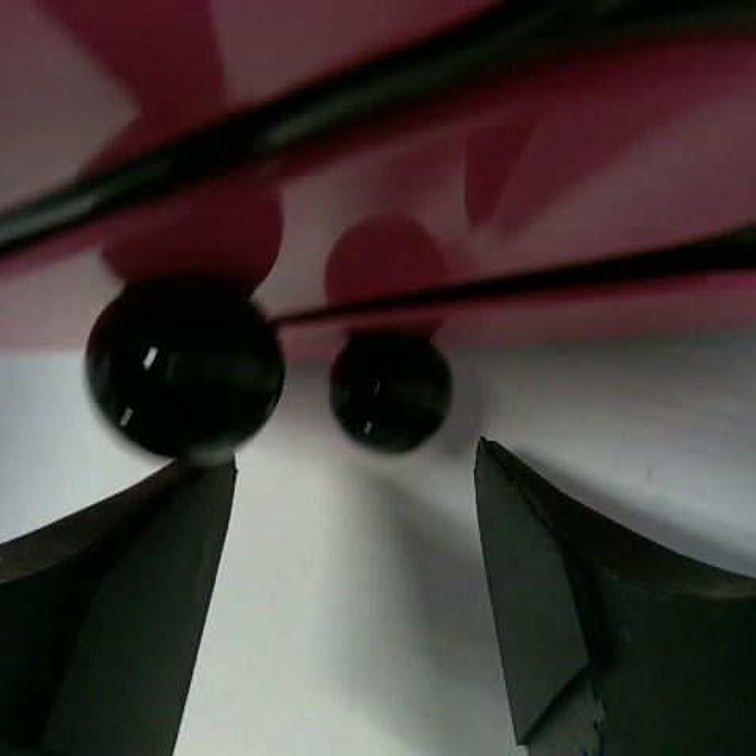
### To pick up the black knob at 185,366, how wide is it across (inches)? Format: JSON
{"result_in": 1.2}

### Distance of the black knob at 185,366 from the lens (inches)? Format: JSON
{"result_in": 3.6}

